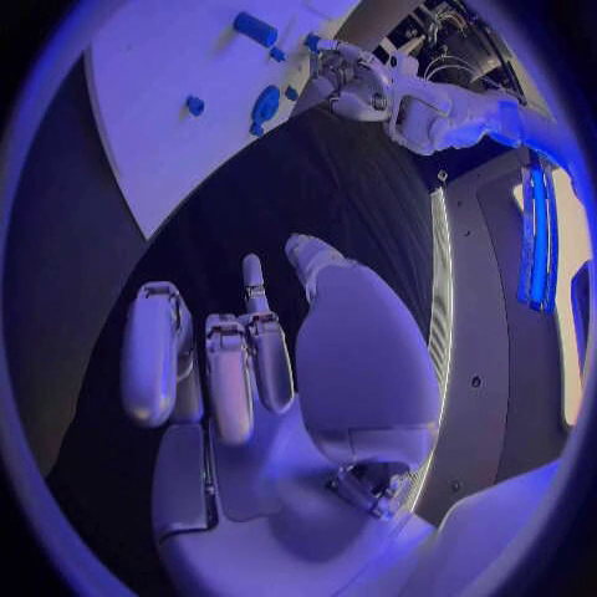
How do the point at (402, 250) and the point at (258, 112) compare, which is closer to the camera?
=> the point at (258, 112)
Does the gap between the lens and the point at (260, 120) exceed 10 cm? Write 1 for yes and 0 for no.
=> 1
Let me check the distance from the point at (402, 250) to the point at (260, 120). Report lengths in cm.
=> around 149.2 cm
